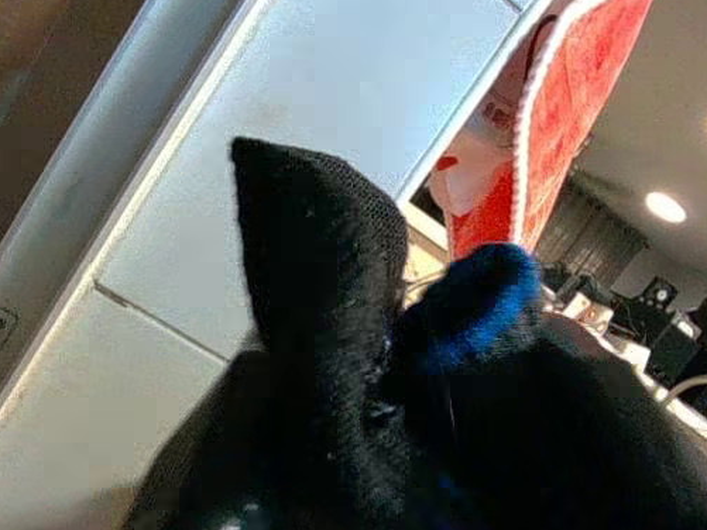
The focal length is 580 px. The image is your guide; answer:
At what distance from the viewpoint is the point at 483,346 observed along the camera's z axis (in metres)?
0.072

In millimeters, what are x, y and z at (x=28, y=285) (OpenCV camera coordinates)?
(-198, 13, 355)

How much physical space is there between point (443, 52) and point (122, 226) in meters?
0.231

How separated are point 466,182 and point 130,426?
324 millimetres

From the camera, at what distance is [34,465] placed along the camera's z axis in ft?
1.229

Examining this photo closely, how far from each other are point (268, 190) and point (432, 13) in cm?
34.3

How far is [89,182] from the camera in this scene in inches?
13.72

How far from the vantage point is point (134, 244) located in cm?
35.6

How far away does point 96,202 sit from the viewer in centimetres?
35.1

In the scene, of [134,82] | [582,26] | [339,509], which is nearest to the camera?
[339,509]

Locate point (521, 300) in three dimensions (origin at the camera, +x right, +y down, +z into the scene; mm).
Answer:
(21, 5, 72)

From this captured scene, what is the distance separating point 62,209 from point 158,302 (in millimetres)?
78

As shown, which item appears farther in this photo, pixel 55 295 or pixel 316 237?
pixel 55 295

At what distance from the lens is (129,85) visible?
34.4cm

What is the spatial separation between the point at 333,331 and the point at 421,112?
0.336 metres

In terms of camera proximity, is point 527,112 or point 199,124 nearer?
point 199,124

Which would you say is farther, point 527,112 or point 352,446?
point 527,112

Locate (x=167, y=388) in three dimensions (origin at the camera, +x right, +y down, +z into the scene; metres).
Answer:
(-0.120, 0.080, 0.371)

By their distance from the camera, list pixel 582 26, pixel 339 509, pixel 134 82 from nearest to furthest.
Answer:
pixel 339 509 < pixel 134 82 < pixel 582 26

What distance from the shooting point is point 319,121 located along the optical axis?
36.4cm

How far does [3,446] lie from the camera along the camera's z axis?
0.369 m

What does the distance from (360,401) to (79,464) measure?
14.99 inches

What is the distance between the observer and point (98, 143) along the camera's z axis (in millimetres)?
345
